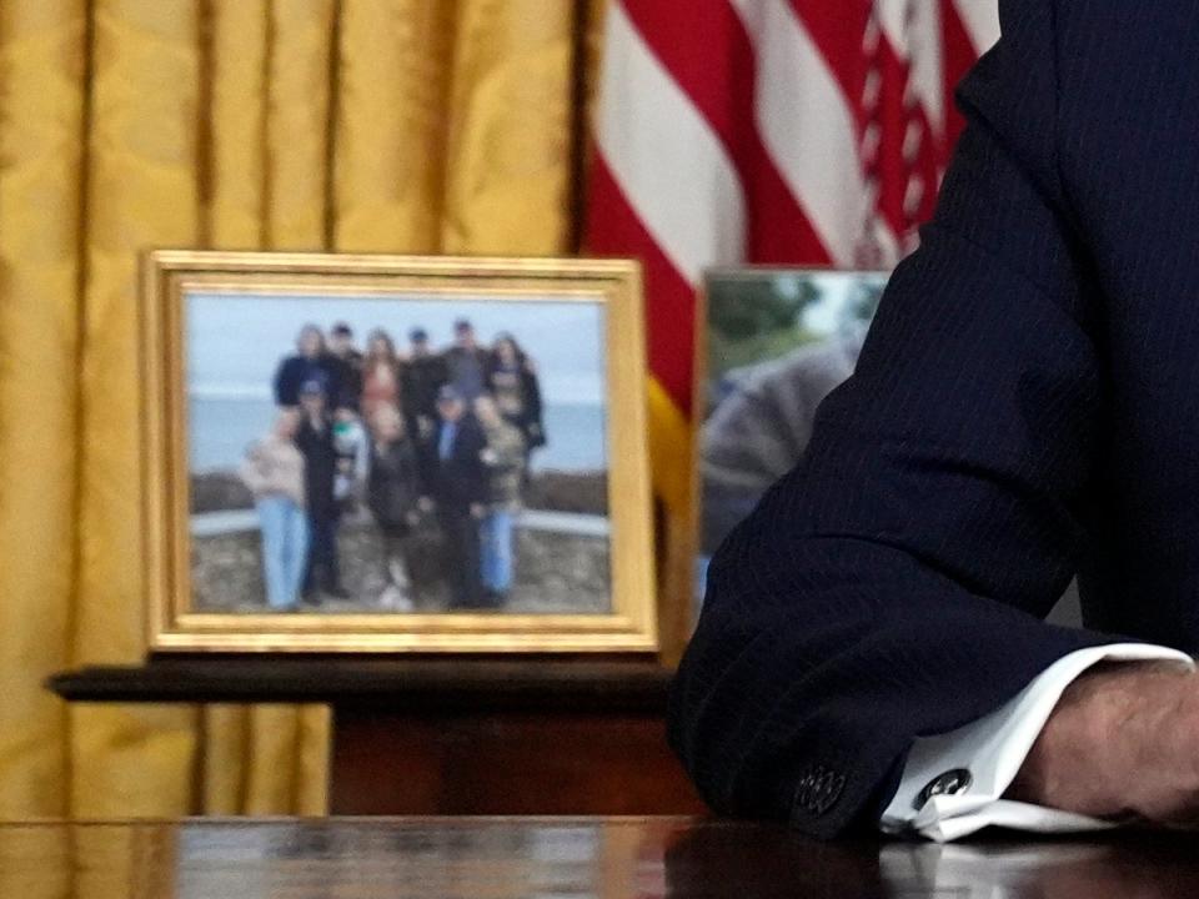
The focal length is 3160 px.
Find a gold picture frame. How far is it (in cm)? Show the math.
Location: (391, 295)
Edge pixels: (144, 422), (646, 471)
Size in pixels = sqrt((646 - 144)**2 + (471 - 422)**2) = 504 px
Real size ~ 31.5 cm
Distance = focal length * real size / size in pixels = 3160 * 31.5 / 504 = 197.5 cm
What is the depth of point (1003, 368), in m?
1.503
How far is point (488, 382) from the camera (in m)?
1.990
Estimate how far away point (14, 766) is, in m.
2.203
